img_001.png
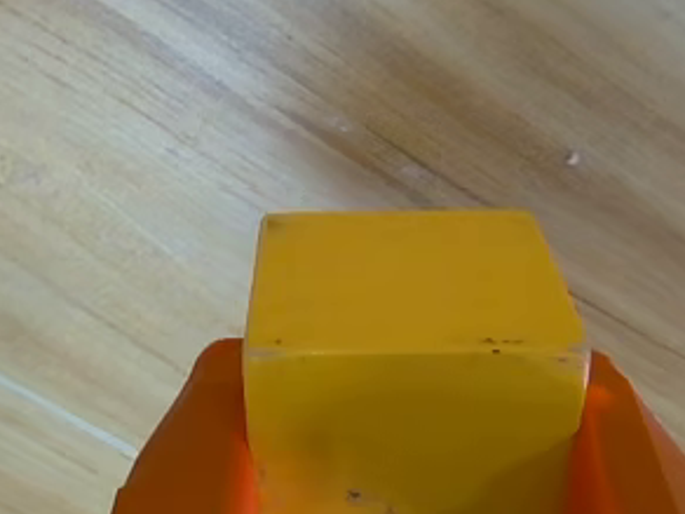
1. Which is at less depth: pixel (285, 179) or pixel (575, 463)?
pixel (575, 463)
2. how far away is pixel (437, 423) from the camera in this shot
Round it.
11cm
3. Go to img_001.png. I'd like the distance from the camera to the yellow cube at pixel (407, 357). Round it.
11cm
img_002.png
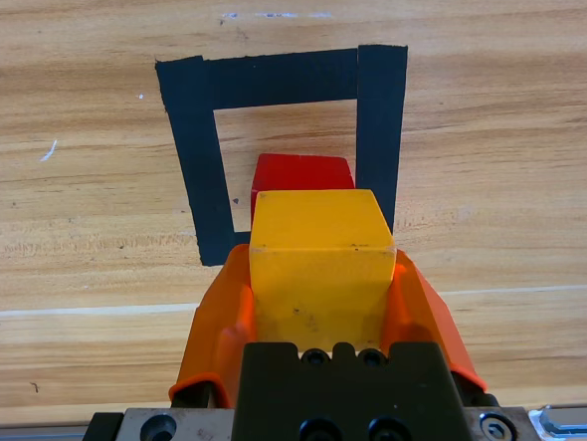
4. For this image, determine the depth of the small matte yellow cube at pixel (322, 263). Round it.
11cm
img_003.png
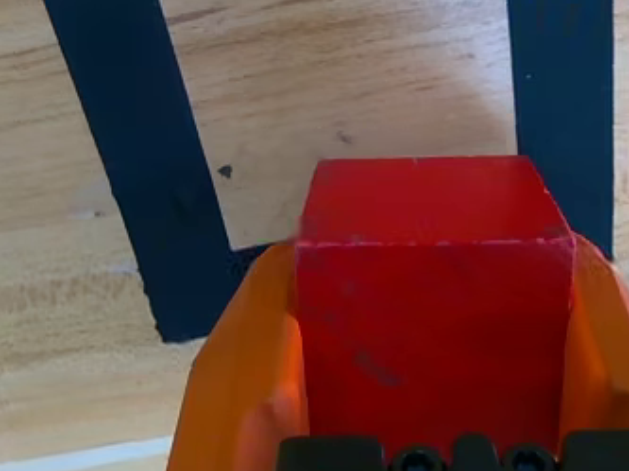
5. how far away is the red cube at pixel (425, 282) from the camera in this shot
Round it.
11cm
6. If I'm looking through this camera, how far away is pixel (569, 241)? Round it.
11cm
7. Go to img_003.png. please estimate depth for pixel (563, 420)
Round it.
12cm
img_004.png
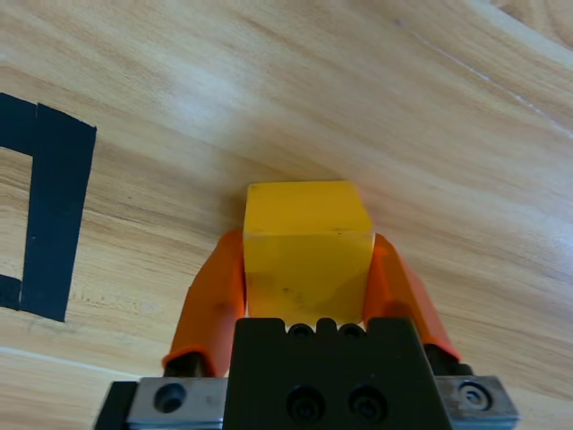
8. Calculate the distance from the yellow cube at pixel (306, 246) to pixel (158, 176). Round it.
7cm
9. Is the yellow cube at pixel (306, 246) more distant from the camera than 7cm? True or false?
true
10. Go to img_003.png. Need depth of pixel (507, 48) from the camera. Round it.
14cm
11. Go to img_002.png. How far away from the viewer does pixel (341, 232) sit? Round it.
11cm
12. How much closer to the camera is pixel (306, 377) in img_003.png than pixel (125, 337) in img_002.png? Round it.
12cm
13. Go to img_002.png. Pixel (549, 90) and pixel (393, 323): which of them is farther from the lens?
pixel (549, 90)
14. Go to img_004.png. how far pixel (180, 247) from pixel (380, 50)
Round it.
11cm
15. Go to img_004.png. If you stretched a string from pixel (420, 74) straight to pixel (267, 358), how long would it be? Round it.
11cm
